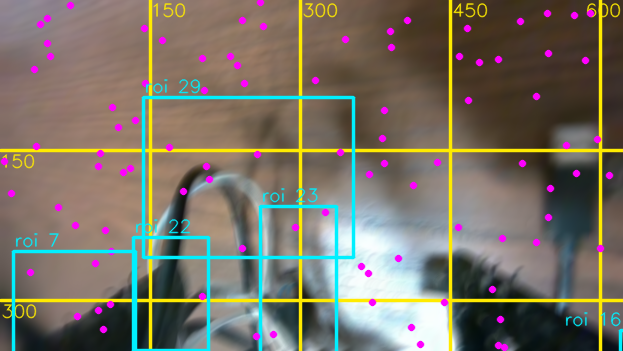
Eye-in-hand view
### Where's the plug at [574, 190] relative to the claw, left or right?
Hmm, right.

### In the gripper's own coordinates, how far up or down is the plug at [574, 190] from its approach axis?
I'd say 1.7 cm up.

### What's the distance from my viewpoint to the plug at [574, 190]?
It's 11.6 cm away.

